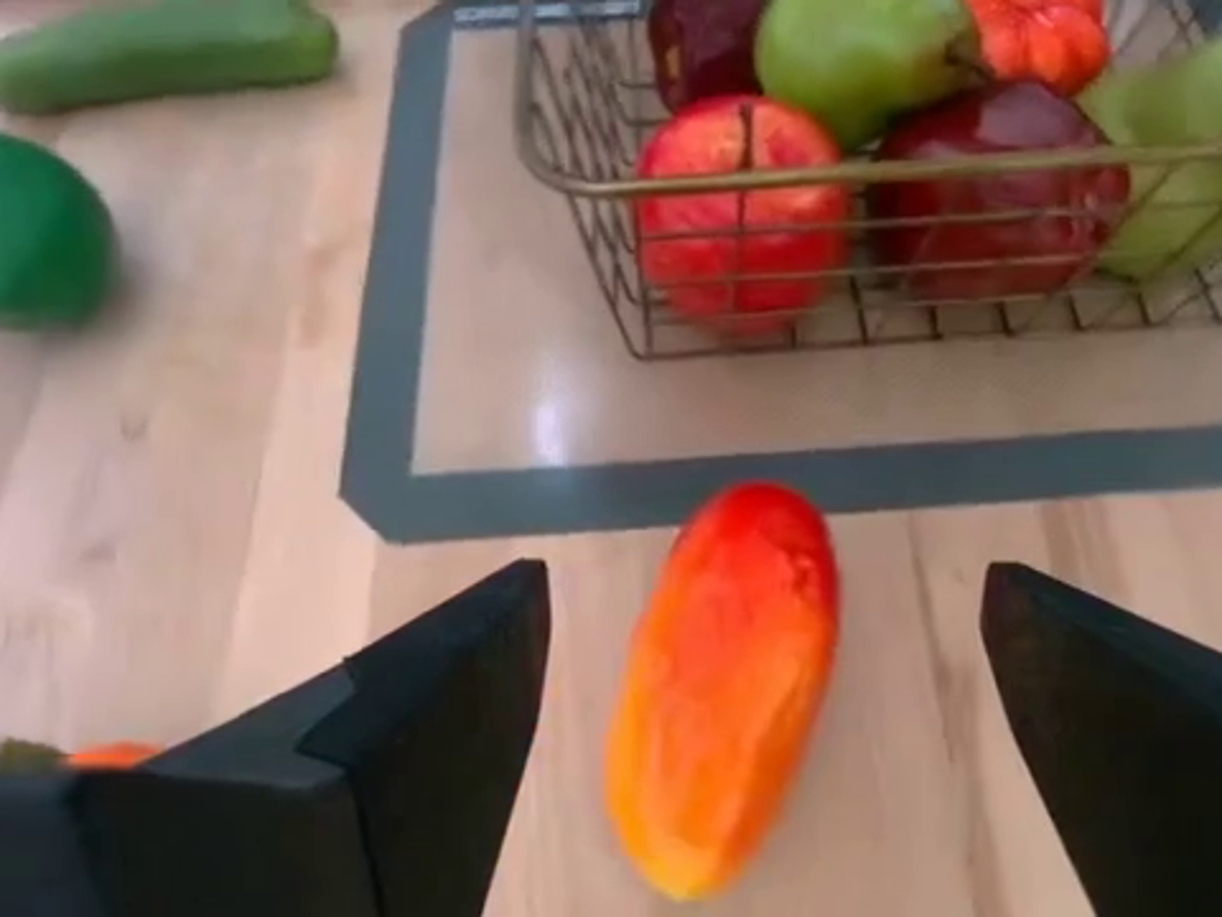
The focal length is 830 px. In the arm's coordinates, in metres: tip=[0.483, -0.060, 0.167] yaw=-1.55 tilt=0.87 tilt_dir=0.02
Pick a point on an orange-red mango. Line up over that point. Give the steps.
Orange-red mango: pixel (719, 686)
Going straight down, the gripper lands at: (736, 764)
Error right in the image ≈ -0.004 m
Error up in the image ≈ 0.018 m
Image right, in the arm's axes = (cos(yaw), sin(yaw)) = (cos(-1.55), sin(-1.55)) = (0.021, -1.000)
Image up, in the arm's axes = (-sin(yaw), cos(yaw)) = (1.000, 0.021)
Move = error right · image right + error up · image up = -0.004 · (0.021, -1.000) + 0.018 · (1.000, 0.021) = (0.018, 0.004) m
Goal = tip + move = (0.483, -0.060) + (0.018, 0.004) = (0.501, -0.056) m
Length of the move = √(0.018² + 0.004²) = 0.018 m
Lined up to begin with (within 0.02 m)? 0.018 < 0.02, so yes
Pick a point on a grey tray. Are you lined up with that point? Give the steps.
Grey tray: pixel (395, 383)
Going straight down, the gripper lands at: (736, 764)
Error right in the image ≈ -0.126 m
Error up in the image ≈ 0.149 m
Image right, in the arm's axes = (cos(yaw), sin(yaw)) = (cos(-1.55), sin(-1.55)) = (0.021, -1.000)
Image up, in the arm's axes = (-sin(yaw), cos(yaw)) = (1.000, 0.021)
Move = error right · image right + error up · image up = -0.126 · (0.021, -1.000) + 0.149 · (1.000, 0.021) = (0.146, 0.129) m
Goal = tip + move = (0.483, -0.060) + (0.146, 0.129) = (0.629, 0.069) m
Length of the move = √(0.146² + 0.129²) = 0.195 m
Lined up (within 0.02 m)? 0.195 ≥ 0.02, so no
